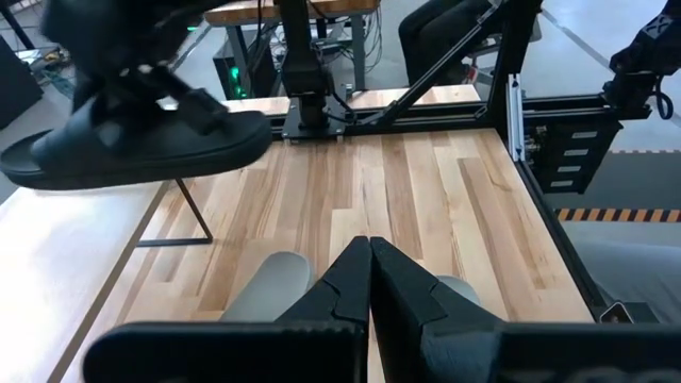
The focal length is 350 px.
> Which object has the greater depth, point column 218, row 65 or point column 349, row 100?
Point column 218, row 65
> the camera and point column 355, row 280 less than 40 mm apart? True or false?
False
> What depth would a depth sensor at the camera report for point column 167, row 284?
Roughly 491 mm
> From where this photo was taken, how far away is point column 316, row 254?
Roughly 506 mm
